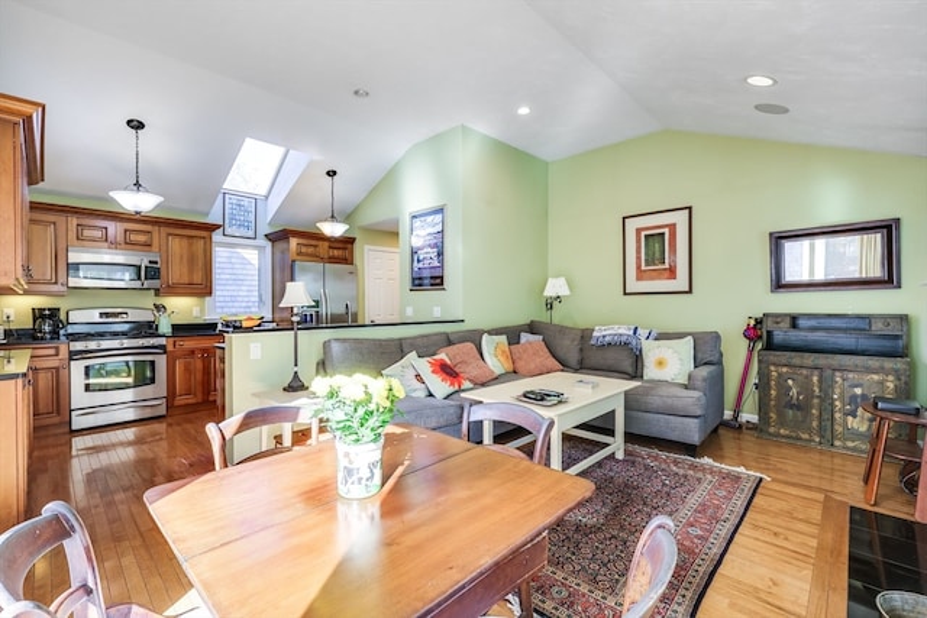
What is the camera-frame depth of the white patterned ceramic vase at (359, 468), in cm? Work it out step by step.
Opposite edges: (359, 443), (359, 499)
Real size parallel to the image plane: about 15.3 cm
Size in the image = 499 - 443 = 56 px
Focal length: about 440 px
Depth = focal length * real size / size in the image = 440 * 15.3 / 56 = 120.2 cm
